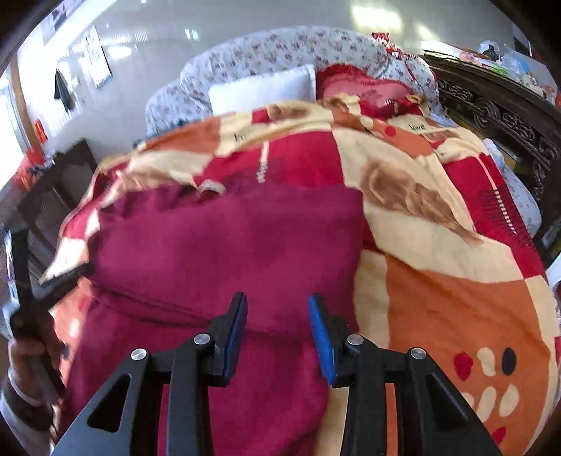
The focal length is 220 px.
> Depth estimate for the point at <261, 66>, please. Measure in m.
0.624 m
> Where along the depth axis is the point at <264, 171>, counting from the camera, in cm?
33.1 cm
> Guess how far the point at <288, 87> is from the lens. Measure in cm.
59.2 cm
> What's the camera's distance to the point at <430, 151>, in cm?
31.3 cm
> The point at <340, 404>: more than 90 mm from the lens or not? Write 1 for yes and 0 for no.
1
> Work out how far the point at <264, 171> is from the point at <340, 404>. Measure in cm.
32.2 cm
